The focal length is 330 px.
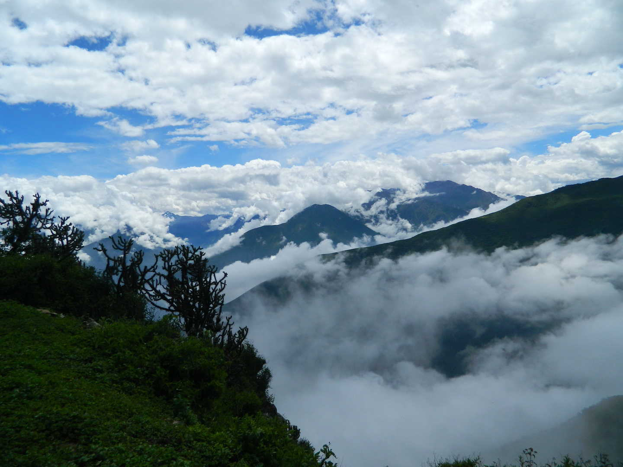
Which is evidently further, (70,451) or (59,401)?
(59,401)

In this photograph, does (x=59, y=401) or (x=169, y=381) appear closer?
(x=59, y=401)

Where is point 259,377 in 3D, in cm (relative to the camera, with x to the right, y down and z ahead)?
(-419, 1166, 2714)

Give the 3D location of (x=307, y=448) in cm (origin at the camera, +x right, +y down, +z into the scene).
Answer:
(-13, 789, 1227)

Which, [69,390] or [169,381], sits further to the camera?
[169,381]

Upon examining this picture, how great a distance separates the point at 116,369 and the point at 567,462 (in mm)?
16130

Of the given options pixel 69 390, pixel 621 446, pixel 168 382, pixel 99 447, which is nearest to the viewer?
pixel 99 447

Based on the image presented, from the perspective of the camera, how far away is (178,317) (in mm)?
20453

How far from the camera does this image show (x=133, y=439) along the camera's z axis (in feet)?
25.9

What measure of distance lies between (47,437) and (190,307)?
15.3 m

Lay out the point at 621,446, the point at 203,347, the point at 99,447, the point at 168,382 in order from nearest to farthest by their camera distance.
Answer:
the point at 99,447
the point at 168,382
the point at 203,347
the point at 621,446

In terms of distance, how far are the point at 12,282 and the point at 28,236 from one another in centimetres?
1210

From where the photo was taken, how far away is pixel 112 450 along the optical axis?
7.16 metres

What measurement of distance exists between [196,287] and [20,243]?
14180mm

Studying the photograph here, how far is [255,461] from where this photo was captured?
8.73m

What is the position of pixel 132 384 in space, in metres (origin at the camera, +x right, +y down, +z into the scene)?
(-5.89, 4.96, 11.02)

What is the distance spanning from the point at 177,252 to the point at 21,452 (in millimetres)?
17375

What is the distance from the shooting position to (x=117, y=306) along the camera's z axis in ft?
67.6

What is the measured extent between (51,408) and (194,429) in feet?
11.2

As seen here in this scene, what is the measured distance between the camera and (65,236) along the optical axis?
28812mm

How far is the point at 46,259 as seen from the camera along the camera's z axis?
17750 millimetres

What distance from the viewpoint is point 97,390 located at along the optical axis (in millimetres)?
9672

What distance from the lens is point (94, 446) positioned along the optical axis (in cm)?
711
